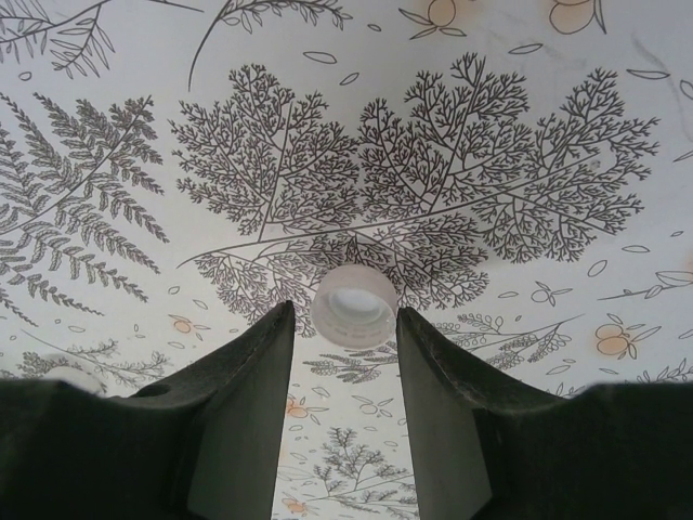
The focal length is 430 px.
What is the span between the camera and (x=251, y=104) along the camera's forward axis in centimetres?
12.6

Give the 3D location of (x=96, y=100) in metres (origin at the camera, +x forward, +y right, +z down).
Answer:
(0.133, -0.079, -0.050)

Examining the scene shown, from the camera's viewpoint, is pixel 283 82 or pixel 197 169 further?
pixel 197 169

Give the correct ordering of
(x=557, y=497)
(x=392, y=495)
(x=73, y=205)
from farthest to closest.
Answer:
(x=392, y=495), (x=73, y=205), (x=557, y=497)

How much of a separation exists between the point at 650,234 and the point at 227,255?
5.59 inches

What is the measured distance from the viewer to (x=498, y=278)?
14.8 centimetres

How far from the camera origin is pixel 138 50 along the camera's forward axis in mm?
122

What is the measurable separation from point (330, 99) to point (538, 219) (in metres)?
0.073

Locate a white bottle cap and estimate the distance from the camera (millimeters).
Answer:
[355,306], 155 millimeters

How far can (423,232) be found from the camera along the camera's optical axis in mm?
142

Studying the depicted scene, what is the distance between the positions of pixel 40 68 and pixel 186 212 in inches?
2.38

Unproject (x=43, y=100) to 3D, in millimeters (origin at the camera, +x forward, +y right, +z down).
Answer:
(136, -98, -51)

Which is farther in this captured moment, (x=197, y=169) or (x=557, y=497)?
(x=197, y=169)

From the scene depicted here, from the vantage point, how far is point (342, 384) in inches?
7.69

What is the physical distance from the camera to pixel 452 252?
0.474 ft

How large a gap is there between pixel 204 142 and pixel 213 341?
0.312ft

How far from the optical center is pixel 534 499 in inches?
1.84

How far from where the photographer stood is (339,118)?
124 millimetres
